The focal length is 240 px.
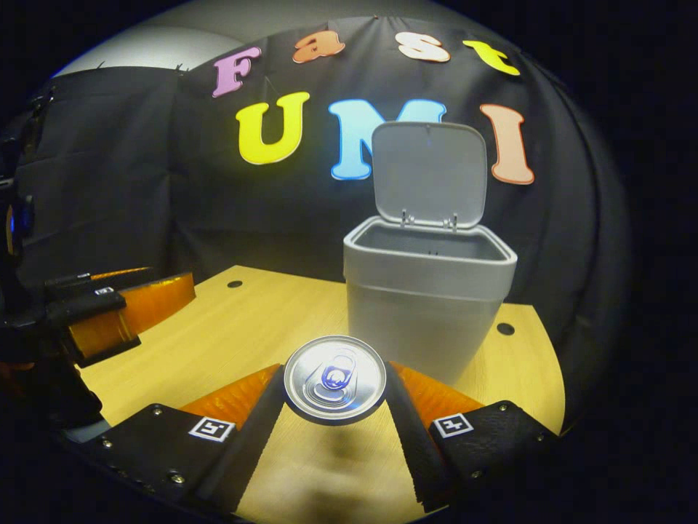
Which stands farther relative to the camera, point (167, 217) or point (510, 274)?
point (167, 217)

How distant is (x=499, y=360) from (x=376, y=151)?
0.510 metres

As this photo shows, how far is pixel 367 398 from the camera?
116 mm

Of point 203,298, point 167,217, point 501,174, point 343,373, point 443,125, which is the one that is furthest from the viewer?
point 167,217

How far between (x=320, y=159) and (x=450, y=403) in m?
0.690

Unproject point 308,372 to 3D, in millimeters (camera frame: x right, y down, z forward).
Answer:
(-24, 78, 128)

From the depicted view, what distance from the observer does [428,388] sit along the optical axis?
110 mm

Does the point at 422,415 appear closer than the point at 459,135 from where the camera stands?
Yes

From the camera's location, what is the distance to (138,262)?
73.9 centimetres

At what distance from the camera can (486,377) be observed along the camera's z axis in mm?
331

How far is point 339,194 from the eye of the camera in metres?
0.644

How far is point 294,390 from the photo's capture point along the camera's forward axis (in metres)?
0.118

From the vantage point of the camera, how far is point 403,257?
212 mm

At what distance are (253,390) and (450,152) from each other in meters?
0.400

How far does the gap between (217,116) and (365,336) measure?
0.972m

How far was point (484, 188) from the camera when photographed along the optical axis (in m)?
0.318

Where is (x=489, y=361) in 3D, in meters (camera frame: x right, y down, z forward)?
(0.296, 0.228, 0.373)
